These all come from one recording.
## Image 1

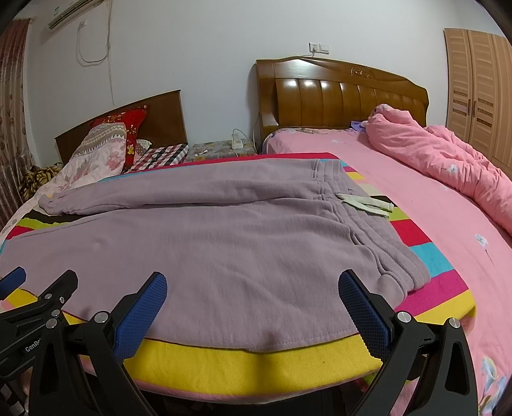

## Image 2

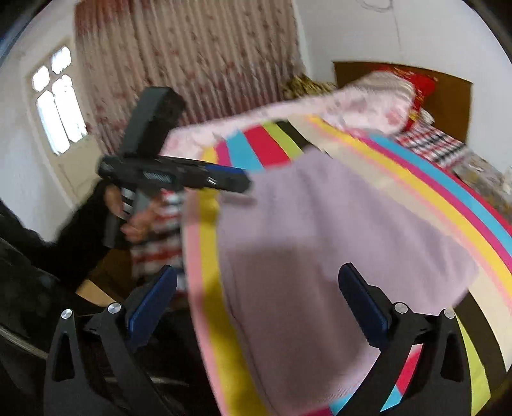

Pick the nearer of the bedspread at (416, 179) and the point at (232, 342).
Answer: The point at (232, 342)
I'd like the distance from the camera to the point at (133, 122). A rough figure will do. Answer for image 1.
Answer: 1332 mm
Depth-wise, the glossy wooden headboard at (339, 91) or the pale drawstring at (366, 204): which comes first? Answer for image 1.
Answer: The pale drawstring
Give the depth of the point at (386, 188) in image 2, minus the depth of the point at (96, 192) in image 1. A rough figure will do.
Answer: -175 mm
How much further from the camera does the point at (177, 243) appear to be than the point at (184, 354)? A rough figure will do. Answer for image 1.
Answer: 140 mm
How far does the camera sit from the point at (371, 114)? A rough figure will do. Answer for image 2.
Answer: 911 mm
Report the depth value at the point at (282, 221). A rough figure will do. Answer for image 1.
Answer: 310 mm
